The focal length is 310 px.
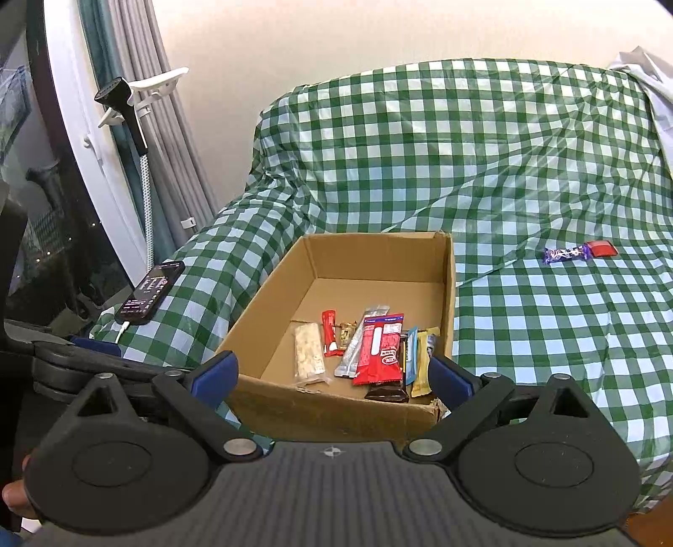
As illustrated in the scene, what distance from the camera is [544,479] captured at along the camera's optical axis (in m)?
0.039

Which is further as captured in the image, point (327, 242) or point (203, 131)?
point (203, 131)

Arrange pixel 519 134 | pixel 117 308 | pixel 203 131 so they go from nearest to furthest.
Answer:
pixel 117 308, pixel 519 134, pixel 203 131

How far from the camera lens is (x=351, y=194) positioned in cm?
80.1

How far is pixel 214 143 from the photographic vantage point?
3.456ft

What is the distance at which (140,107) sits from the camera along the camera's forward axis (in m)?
0.678

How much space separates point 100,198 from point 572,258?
1473 millimetres

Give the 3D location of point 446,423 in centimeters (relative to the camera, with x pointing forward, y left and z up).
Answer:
(6.5, -2.6, -3.3)

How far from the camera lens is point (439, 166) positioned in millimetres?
703

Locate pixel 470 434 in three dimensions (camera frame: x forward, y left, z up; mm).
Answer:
(60, -31, -34)

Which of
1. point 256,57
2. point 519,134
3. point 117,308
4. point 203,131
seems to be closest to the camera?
point 117,308

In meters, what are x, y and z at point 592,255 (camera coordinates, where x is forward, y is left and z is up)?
(0.524, -0.578, 0.058)

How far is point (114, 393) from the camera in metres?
0.068

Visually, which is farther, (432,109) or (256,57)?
(256,57)

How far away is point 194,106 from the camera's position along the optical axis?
38.44 inches

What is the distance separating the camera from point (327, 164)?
792mm

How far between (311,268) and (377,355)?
0.268m

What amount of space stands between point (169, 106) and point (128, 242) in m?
0.547

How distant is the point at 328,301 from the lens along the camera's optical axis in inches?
22.86

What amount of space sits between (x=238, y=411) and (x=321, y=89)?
0.774 metres

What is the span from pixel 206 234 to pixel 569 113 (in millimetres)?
919

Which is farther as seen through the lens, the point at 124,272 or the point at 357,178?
the point at 124,272

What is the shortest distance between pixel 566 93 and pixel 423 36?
1.375 feet
